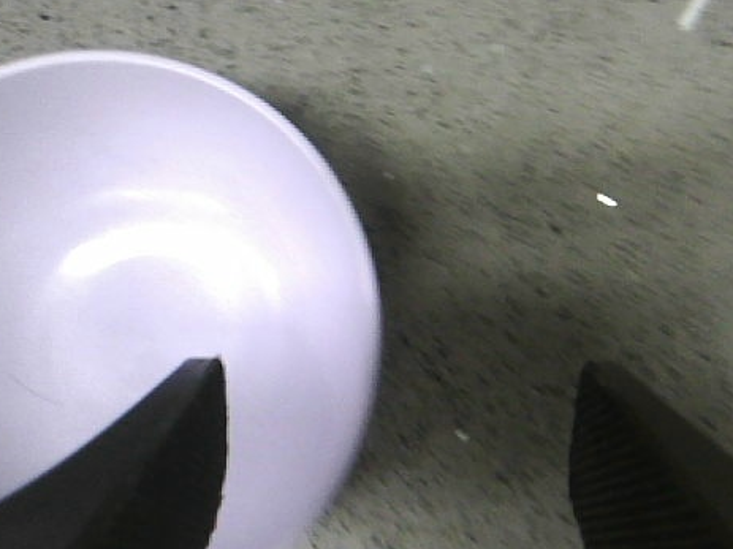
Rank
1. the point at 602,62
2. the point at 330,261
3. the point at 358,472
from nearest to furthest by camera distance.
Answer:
the point at 330,261, the point at 358,472, the point at 602,62

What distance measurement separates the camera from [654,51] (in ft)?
0.832

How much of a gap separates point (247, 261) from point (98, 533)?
155 mm

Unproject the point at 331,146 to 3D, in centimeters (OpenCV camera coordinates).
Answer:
(-1.1, -4.1, 24.8)

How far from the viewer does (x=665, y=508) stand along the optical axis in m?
0.088

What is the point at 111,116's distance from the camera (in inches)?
8.18

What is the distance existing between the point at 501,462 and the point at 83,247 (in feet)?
0.442

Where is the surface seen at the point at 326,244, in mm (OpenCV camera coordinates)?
(-10, -7, 196)

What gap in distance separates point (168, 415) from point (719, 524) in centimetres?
6.2

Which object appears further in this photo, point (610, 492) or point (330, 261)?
point (330, 261)

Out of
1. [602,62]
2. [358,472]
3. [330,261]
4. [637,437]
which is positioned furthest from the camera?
[602,62]

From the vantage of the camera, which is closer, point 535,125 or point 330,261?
point 330,261

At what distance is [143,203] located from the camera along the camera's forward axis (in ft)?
0.750

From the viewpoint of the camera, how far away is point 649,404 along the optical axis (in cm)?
10.2

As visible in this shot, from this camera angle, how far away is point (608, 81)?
0.825 ft

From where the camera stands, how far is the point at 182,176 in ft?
0.731

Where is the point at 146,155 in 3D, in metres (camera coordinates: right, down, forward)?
(-0.060, -0.033, 0.219)

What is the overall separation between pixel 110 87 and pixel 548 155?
0.131m

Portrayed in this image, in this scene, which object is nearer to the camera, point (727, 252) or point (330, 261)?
point (330, 261)

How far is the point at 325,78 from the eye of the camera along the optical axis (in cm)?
25.2

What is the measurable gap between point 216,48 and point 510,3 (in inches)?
3.87

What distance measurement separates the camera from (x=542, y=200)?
0.244 metres

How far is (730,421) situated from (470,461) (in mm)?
77
